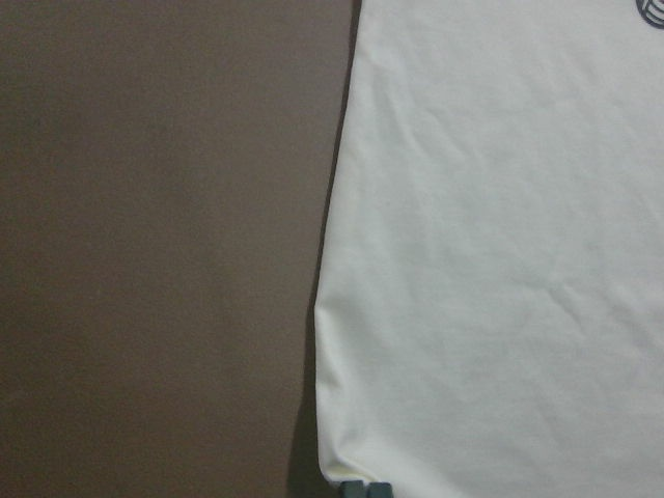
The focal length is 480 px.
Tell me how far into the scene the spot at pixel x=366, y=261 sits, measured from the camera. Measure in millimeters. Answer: 183mm.
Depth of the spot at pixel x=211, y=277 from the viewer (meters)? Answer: 0.170m.
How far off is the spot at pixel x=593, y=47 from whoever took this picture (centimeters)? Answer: 22.7cm.
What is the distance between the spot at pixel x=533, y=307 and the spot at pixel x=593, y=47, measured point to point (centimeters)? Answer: 13.0cm.
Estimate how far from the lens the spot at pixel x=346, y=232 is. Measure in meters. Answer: 0.182m.
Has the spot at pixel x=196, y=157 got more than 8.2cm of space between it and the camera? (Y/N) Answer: Y.
